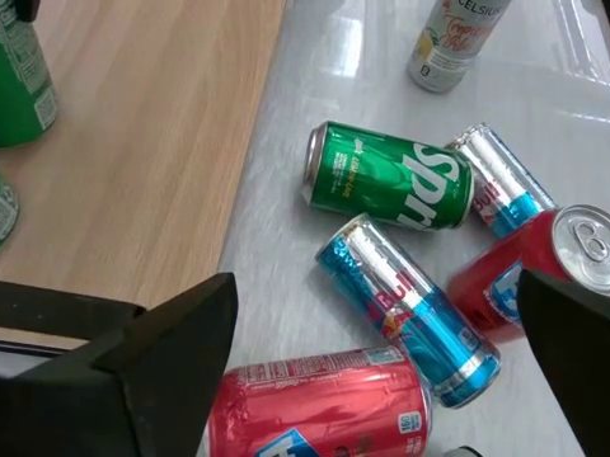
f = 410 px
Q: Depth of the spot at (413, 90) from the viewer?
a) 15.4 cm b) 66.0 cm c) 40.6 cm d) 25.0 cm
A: c)
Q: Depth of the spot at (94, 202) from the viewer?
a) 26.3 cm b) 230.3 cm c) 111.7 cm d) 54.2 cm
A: a)
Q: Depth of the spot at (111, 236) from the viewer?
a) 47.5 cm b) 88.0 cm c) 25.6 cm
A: c)
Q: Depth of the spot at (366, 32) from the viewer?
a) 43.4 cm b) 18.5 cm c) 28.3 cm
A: a)
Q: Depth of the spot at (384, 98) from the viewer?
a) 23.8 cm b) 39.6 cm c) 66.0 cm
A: b)
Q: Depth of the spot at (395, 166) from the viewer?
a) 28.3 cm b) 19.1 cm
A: a)
